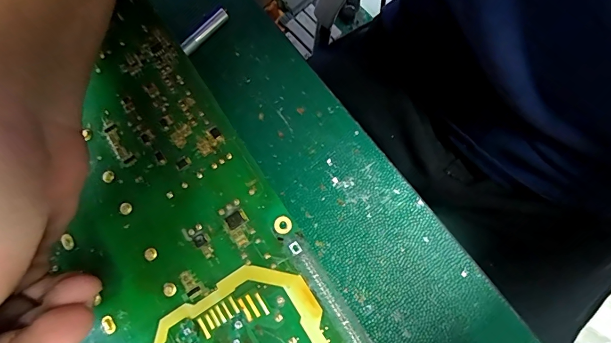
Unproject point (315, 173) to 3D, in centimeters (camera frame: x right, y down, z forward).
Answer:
(0.6, 0.1, 20.8)

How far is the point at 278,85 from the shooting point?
0.735 ft

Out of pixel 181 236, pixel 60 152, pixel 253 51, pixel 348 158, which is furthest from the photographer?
pixel 253 51

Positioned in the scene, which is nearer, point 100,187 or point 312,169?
point 100,187

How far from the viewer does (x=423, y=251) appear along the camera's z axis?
191mm

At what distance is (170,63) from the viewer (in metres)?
0.180

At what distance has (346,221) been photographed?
0.653 ft

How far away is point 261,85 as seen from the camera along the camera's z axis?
8.87 inches

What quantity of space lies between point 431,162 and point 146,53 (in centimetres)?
30.1

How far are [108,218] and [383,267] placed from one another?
0.440 feet

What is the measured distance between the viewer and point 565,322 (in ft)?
1.196

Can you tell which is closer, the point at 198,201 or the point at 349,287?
the point at 198,201

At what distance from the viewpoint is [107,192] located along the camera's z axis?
17.1cm

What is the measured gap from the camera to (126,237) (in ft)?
0.549

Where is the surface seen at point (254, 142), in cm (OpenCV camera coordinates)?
(-2.9, -1.6, 21.5)

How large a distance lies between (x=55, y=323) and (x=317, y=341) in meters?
0.091

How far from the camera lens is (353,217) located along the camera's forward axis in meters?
0.199

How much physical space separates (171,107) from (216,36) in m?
0.082

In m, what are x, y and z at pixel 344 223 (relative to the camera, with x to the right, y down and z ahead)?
(0.021, 0.028, 0.199)

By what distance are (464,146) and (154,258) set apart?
32.8cm

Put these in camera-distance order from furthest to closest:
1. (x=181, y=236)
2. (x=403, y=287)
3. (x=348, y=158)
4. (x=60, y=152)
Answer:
(x=348, y=158), (x=403, y=287), (x=181, y=236), (x=60, y=152)

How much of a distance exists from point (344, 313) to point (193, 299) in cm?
6.4

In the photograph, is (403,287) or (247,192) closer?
(247,192)
